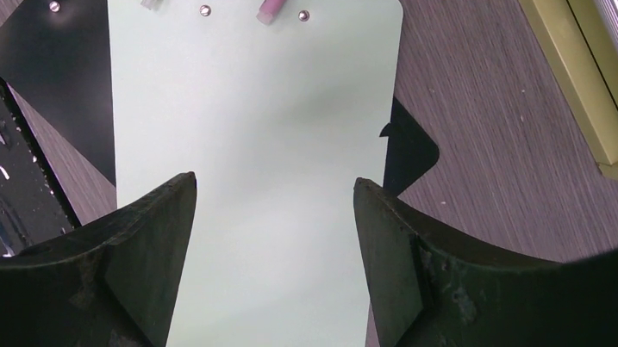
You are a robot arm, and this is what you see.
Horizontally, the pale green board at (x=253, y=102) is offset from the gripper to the left.
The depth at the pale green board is 11 in.
